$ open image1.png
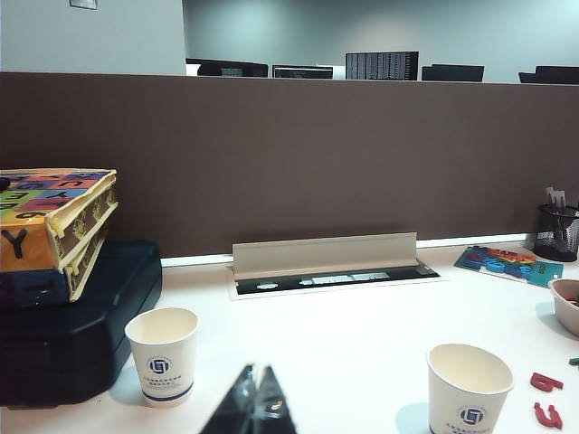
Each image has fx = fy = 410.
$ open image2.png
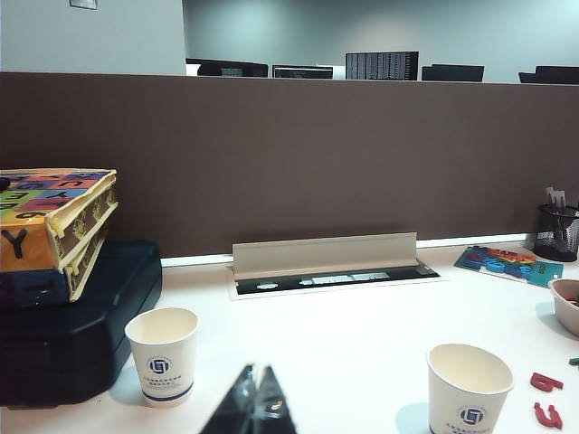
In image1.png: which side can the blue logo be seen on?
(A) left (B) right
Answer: B
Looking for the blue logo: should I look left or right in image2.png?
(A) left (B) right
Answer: B
